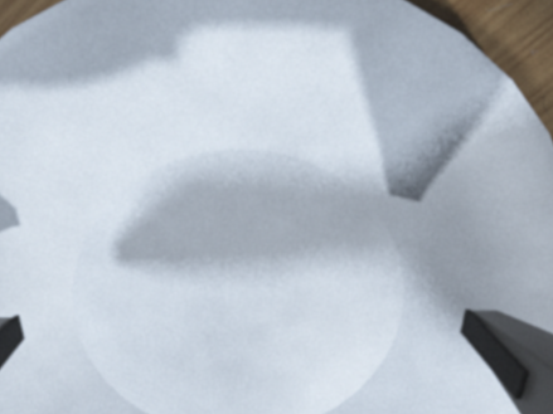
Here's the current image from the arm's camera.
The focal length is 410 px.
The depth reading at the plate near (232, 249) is 11.6cm.
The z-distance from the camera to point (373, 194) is 11.4cm.
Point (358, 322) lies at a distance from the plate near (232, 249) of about 4.7cm.
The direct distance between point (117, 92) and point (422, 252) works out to 9.1cm.
